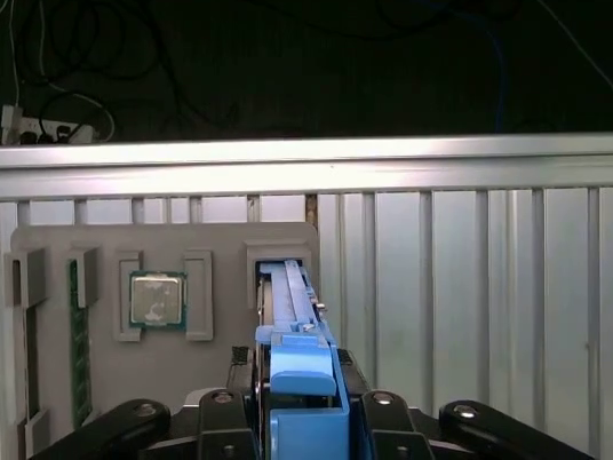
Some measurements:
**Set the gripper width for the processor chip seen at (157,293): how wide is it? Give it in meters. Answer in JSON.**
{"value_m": 0.034}

